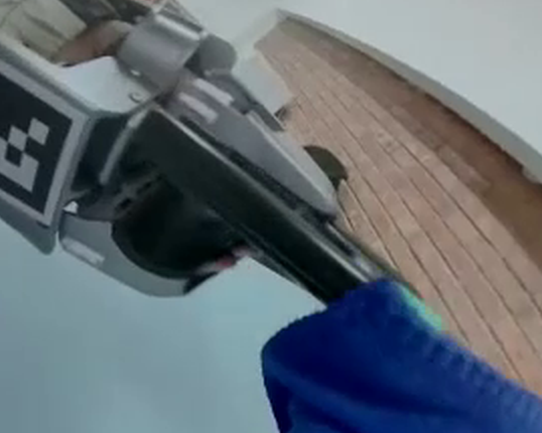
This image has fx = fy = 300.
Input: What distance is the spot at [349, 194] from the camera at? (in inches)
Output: 41.5 inches or so.
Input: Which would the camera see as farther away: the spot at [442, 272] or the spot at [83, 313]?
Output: I think the spot at [442, 272].
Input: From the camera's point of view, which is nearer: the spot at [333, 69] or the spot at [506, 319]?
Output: The spot at [506, 319], it seems.
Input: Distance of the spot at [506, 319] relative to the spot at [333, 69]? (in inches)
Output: Approximately 64.3 inches.
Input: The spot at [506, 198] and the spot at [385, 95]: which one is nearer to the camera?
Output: The spot at [506, 198] is closer to the camera.
